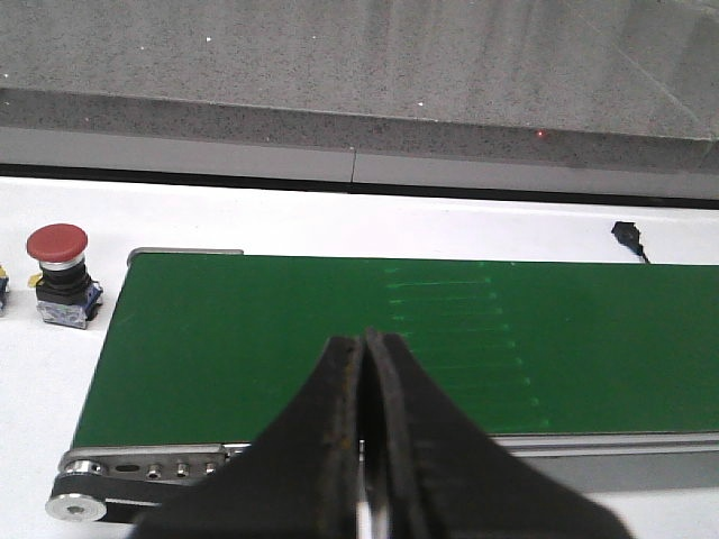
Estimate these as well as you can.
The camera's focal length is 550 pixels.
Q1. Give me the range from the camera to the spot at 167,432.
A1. about 11.6 in

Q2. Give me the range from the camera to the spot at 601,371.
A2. about 14.2 in

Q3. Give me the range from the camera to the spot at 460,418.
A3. about 3.2 in

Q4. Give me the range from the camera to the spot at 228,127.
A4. about 21.3 in

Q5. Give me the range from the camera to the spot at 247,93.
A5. about 21.3 in

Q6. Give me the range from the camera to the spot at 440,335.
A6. about 14.5 in

